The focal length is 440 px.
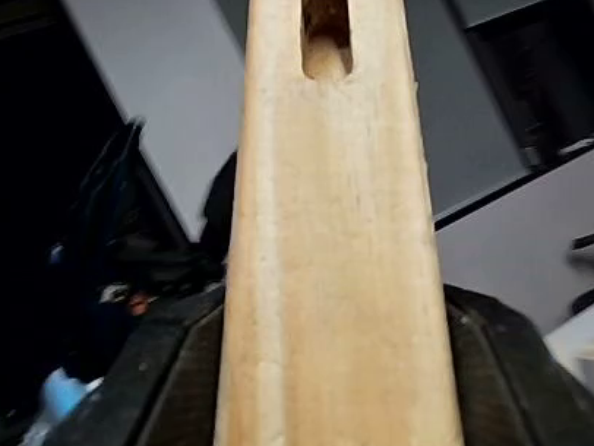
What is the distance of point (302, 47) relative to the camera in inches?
3.58

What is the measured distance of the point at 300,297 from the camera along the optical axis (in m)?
0.07

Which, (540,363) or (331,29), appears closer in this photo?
(540,363)

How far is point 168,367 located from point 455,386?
43mm

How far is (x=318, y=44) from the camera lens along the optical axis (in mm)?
95

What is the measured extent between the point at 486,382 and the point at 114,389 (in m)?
0.05

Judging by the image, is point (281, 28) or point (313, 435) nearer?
point (313, 435)

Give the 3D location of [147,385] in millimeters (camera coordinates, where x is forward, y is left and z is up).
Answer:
(62, 20, -22)

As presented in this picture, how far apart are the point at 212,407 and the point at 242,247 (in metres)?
0.03

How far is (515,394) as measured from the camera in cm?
5.3

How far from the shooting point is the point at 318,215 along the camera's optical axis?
0.253 feet

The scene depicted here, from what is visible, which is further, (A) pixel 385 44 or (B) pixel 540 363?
(A) pixel 385 44

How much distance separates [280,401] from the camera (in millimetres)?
66

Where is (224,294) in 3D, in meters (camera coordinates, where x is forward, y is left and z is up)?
(0.080, 0.013, -0.013)

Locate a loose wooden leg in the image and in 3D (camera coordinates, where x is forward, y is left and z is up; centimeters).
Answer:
(325, 202), at (7.8, -0.5, 0.3)

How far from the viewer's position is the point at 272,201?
80 millimetres

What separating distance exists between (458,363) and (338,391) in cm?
2.0

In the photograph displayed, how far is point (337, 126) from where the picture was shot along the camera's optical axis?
83 millimetres
